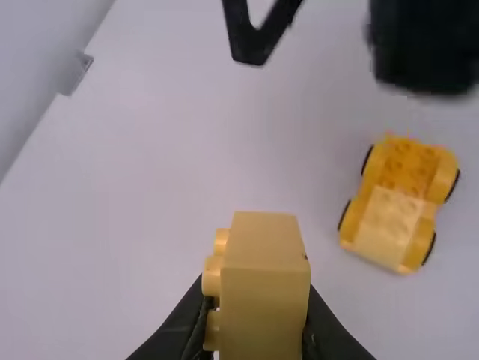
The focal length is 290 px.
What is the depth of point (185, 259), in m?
0.271
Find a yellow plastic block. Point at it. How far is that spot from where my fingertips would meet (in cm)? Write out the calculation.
Where the fingertips would meet: pixel (247, 289), depth ≈ 9.5 cm
Yellow plastic block: pixel (262, 270), depth ≈ 6.0 cm
Ahead = object depth - fingertip depth = 6.0 - 9.5 = -3.5 cm
Right of the fingertips ≈ 0.3 cm
Down from the fingertips ≈ -1.7 cm
Distance = √(ahead² + right² + down²) = √((-3.5)² + 0.3² + (-1.7)²) = 3.9 cm
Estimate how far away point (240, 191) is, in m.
0.274
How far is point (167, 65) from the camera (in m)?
0.354
